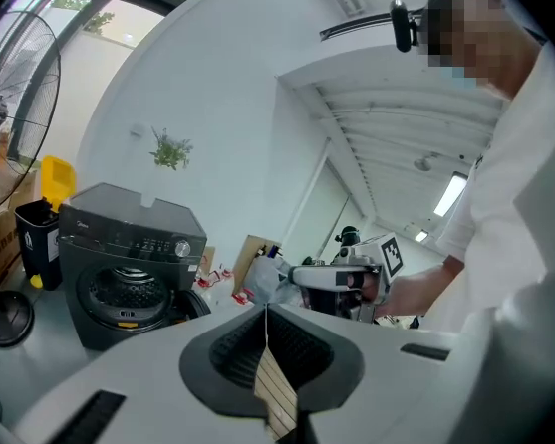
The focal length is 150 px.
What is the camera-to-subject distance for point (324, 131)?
190.3cm

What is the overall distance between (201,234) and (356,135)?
2308 mm

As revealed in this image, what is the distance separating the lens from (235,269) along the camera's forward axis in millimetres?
1670

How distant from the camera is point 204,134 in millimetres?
1013

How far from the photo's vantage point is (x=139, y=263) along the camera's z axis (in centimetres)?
41.4

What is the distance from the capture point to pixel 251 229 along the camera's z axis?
1.645 meters

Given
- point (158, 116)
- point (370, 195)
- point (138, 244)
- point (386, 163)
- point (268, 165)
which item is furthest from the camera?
point (370, 195)

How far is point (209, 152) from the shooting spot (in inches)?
42.85

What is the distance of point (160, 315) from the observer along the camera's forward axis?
21.67 inches

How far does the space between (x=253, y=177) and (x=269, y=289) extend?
1.164 metres

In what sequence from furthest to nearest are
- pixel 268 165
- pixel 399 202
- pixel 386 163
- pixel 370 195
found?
pixel 370 195
pixel 399 202
pixel 386 163
pixel 268 165

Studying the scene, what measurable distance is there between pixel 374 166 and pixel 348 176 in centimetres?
55.5

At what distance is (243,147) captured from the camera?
49.86 inches

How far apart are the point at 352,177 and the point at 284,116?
1.984m

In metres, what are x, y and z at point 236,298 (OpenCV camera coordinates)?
(-0.284, 0.538, 0.957)

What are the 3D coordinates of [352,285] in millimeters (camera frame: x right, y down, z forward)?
(97, 80, 175)

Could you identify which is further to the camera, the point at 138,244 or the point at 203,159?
the point at 203,159

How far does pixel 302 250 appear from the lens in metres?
2.777

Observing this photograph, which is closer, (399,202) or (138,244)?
(138,244)

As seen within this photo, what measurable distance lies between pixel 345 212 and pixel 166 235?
3714mm

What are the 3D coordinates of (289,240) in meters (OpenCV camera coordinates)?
(0.191, 0.290, 2.357)

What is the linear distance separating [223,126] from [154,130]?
0.529 metres
